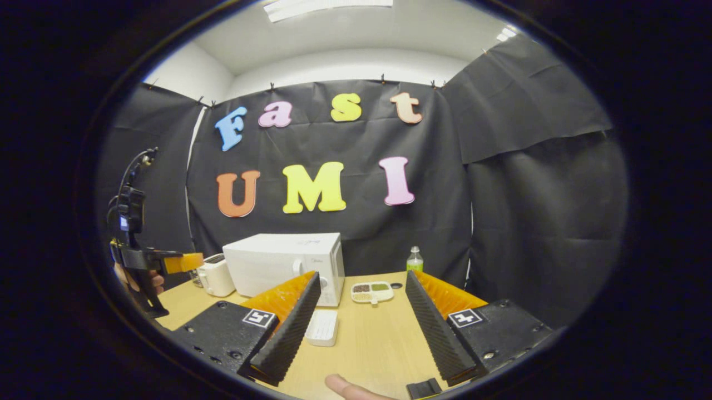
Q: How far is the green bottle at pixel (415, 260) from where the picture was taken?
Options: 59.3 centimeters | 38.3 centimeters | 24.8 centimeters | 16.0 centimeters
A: 59.3 centimeters
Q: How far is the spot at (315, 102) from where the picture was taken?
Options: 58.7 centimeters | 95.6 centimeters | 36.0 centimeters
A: 95.6 centimeters
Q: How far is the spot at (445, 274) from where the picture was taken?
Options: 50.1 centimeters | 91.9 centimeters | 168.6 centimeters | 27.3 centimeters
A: 91.9 centimeters
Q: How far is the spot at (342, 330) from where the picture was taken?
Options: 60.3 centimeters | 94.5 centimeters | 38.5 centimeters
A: 38.5 centimeters
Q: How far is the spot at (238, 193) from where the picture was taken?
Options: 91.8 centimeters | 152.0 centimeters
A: 91.8 centimeters
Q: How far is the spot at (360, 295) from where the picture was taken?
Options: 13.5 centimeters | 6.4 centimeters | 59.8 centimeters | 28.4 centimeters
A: 59.8 centimeters
